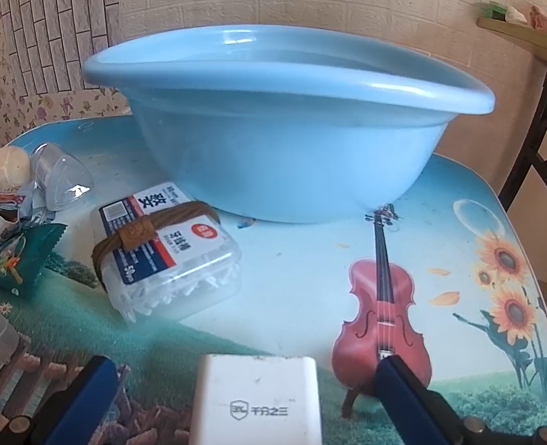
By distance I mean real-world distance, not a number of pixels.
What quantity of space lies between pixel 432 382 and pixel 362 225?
0.101 m

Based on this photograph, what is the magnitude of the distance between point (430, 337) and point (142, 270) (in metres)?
0.128

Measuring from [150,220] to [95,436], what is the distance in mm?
89

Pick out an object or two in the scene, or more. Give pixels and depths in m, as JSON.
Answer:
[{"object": "light blue plastic basin", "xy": [280, 139], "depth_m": 0.119}, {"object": "picture-printed table", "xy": [477, 382], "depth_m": 0.105}, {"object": "white wall charger", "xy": [256, 425], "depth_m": 0.071}]

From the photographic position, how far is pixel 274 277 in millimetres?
147

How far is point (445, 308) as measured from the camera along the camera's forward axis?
137mm

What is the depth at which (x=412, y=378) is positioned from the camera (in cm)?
8.3

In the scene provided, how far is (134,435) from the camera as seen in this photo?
84mm

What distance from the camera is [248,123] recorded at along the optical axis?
11.3cm

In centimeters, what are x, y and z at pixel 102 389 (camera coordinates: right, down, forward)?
(-5.6, 5.3, 7.9)

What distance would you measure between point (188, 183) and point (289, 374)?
0.117 m

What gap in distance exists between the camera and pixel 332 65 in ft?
0.899

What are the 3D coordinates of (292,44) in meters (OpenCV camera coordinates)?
(0.023, -0.180, 0.276)

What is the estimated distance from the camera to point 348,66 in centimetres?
26.8

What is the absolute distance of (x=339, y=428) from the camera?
9.3cm

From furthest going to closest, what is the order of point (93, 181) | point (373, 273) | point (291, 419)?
point (93, 181) > point (373, 273) > point (291, 419)

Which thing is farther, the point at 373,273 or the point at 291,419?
the point at 373,273

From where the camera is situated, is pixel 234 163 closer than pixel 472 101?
No
